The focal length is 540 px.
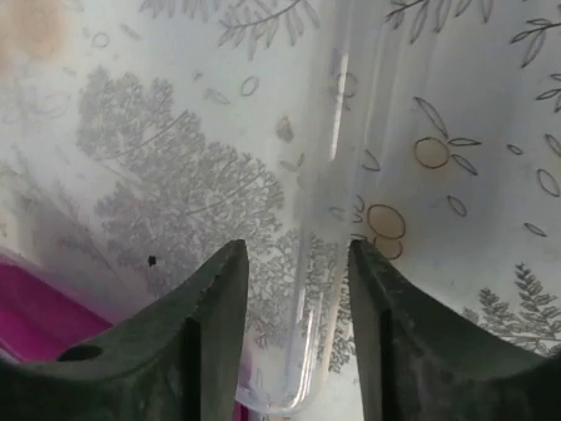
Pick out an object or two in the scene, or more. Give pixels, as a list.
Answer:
- clear plastic tray [316,291]

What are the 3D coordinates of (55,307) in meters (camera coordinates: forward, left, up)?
(0.211, 0.086, -0.037)

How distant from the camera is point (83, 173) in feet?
0.693

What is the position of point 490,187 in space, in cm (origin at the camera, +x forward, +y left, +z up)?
(12.4, -4.9, 0.5)

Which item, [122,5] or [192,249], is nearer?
[122,5]

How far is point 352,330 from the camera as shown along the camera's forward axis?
167mm

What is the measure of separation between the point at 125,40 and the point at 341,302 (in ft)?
0.345

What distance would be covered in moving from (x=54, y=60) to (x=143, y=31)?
0.048 meters

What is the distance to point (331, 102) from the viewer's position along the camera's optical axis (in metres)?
0.138

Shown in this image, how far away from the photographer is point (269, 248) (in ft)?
0.564

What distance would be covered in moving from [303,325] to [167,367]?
0.369 feet

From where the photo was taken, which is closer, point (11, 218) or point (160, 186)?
point (160, 186)

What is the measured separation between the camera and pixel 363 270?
4.84 inches

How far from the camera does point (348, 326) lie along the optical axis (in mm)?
167

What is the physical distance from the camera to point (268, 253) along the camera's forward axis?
0.173 m

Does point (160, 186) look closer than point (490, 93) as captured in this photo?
No

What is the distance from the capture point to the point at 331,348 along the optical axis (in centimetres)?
17.6

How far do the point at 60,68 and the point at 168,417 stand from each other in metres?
0.159
